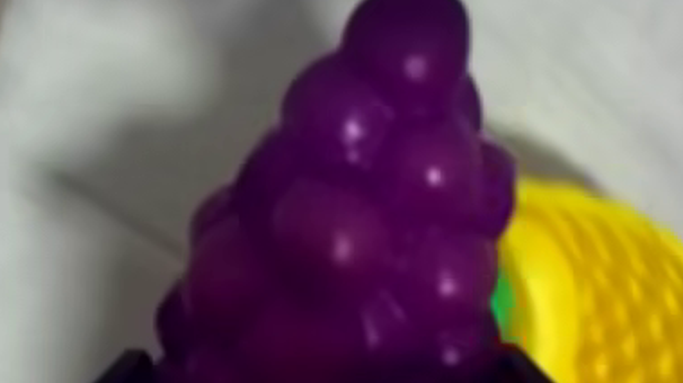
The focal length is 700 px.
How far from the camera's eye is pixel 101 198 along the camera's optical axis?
0.29 m

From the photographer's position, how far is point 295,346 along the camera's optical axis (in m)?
0.11

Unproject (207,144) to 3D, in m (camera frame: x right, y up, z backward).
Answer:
(-0.057, 0.020, -0.294)

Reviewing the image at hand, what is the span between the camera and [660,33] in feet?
1.08

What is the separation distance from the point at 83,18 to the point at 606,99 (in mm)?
247

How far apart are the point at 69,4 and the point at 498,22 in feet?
0.63

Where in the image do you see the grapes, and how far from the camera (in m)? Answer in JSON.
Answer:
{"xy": [342, 272], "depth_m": 0.104}

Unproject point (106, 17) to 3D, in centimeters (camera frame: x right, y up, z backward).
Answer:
(-9.9, 7.4, -27.8)

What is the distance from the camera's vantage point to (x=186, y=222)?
0.972 ft

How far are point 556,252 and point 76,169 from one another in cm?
21.4

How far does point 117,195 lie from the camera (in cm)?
28.9

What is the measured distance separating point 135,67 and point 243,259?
199 mm

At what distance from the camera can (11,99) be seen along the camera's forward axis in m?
0.28

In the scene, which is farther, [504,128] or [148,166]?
[504,128]

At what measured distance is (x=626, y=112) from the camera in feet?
1.08

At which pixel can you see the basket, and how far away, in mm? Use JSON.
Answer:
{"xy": [628, 326], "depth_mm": 301}

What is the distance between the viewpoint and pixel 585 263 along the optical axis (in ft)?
1.00

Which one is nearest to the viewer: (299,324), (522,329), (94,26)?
(299,324)

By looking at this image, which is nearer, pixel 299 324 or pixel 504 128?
pixel 299 324
